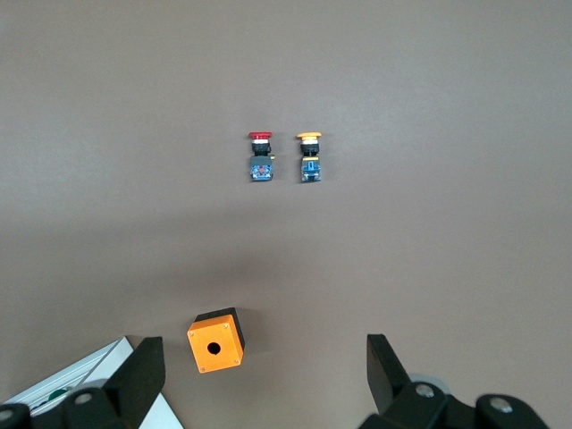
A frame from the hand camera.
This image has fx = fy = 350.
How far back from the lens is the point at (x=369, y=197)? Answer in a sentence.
The point at (x=369, y=197) lies at roughly 0.585 meters from the camera.
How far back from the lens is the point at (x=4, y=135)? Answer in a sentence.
The depth of the point at (x=4, y=135) is 0.579 meters.
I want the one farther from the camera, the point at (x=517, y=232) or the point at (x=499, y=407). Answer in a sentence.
Of the point at (x=517, y=232) and the point at (x=499, y=407), the camera is farther from the point at (x=517, y=232).
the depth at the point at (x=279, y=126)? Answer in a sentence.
The point at (x=279, y=126) sits 0.570 meters from the camera.
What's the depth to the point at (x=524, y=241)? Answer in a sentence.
The camera sees the point at (x=524, y=241) at a depth of 0.591 meters.
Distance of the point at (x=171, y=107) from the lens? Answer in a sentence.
The camera is separated from the point at (x=171, y=107) by 0.569 meters.
